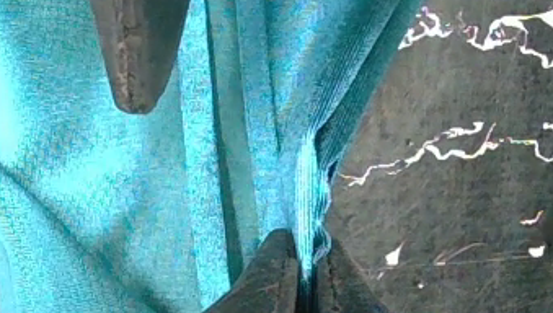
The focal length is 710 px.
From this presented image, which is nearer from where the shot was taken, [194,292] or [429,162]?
[194,292]

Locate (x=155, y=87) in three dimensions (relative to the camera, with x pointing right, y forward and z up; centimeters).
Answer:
(-2.3, 13.9, 1.3)

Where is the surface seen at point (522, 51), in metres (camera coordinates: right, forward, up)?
(0.084, 0.234, 0.036)

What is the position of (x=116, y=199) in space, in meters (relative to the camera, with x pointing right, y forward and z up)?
(-0.042, 0.189, -0.011)

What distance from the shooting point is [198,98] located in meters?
0.19

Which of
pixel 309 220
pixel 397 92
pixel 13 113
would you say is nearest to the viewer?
pixel 309 220

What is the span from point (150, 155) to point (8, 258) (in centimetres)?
4.4

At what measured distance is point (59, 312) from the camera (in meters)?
0.18

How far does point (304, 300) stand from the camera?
0.12m

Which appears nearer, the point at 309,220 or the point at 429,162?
the point at 309,220

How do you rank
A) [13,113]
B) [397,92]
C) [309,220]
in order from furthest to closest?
[397,92], [13,113], [309,220]

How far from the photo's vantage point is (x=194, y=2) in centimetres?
18.8

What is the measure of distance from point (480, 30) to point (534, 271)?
0.09 metres

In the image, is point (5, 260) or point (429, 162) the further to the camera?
point (429, 162)

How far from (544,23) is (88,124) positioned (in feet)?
0.50

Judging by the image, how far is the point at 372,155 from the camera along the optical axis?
22.3 cm

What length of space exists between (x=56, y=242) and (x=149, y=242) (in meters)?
0.02

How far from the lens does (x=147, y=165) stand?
0.19m

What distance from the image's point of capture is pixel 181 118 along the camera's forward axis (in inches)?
7.55

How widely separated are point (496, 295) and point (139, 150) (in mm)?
133

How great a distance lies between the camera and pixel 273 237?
0.14m

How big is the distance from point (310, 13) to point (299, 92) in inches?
0.84

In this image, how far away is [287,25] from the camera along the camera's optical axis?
0.629 feet
